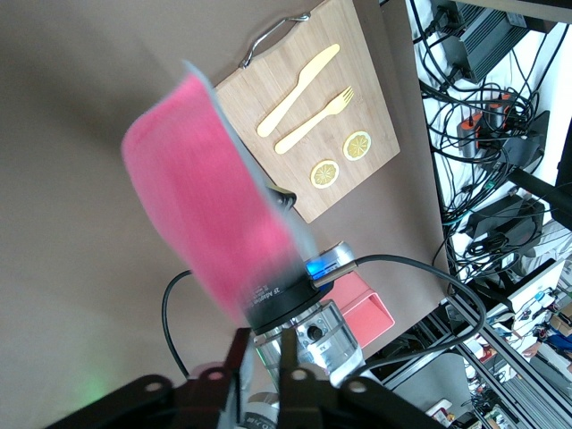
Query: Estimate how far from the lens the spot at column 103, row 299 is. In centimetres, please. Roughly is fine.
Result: Approximately 63 cm
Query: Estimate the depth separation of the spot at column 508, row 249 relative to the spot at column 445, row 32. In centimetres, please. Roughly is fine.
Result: Approximately 78 cm
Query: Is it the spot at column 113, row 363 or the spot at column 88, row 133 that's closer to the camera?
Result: The spot at column 88, row 133
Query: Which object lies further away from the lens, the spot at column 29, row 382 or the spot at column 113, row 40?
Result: The spot at column 29, row 382
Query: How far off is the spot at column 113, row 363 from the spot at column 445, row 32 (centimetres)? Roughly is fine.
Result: Approximately 92 cm
